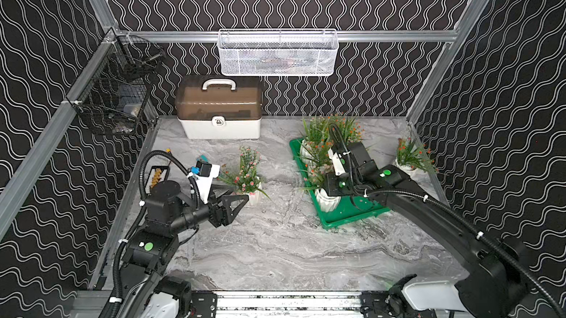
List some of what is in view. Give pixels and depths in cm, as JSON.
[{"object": "green grass plant white pot", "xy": [317, 134], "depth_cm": 101.2}, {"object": "aluminium base rail", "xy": [276, 304], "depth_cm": 77.1}]
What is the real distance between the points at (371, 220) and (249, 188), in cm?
43.3
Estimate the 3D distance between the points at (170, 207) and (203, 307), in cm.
39.2
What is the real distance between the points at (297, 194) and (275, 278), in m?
0.29
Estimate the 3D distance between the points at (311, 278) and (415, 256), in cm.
34.1
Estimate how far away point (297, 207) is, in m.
0.95
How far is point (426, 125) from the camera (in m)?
1.16
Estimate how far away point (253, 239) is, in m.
0.89
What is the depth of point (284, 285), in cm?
79.9
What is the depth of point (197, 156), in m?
1.09
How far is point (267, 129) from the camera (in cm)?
118.6
